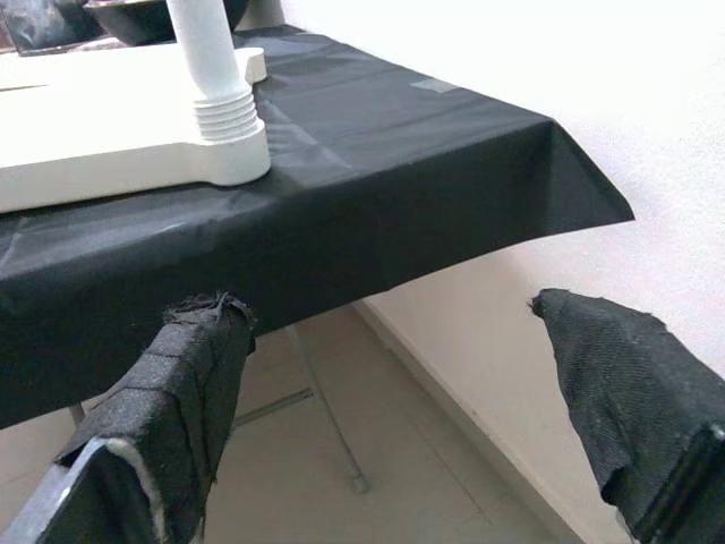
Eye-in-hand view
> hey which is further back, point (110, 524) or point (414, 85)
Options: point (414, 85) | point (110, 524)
point (414, 85)
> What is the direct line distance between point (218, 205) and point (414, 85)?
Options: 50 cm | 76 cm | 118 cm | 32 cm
32 cm
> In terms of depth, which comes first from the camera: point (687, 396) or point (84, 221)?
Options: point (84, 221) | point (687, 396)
point (687, 396)
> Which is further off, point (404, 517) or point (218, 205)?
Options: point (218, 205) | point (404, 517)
point (404, 517)
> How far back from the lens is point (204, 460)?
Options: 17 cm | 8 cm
8 cm
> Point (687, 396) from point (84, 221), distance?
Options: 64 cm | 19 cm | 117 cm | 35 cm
35 cm
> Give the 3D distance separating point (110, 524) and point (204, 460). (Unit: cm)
2 cm
